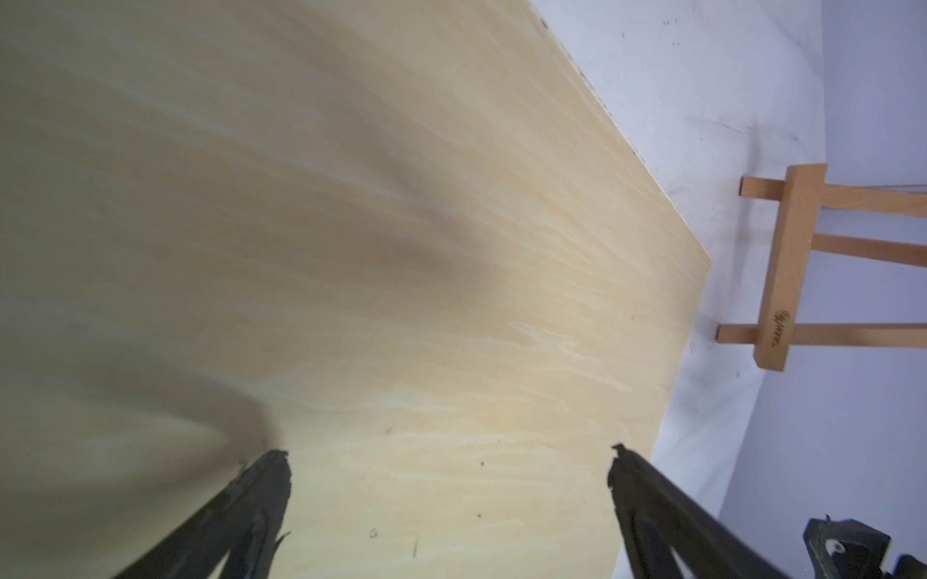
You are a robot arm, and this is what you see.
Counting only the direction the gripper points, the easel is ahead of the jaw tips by 0.24 m.
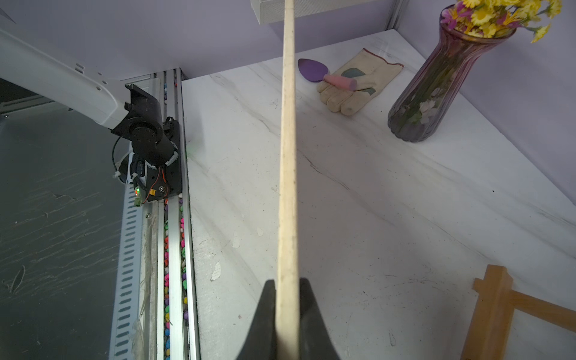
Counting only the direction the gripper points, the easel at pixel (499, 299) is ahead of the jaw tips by 0.11 m.
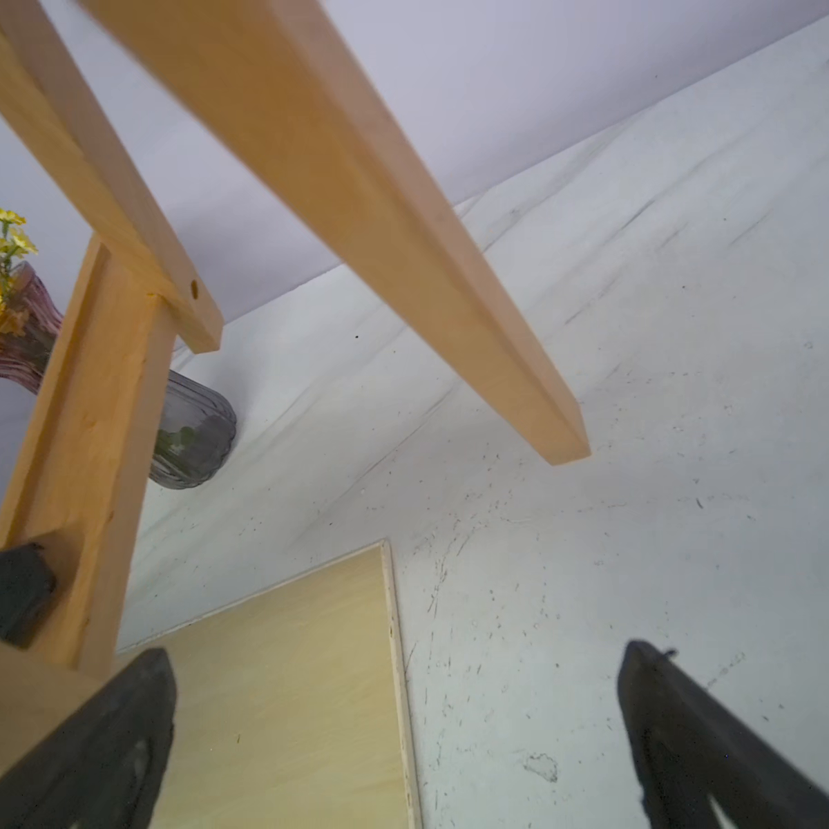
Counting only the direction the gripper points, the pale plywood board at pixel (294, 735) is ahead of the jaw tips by 0.11 m.
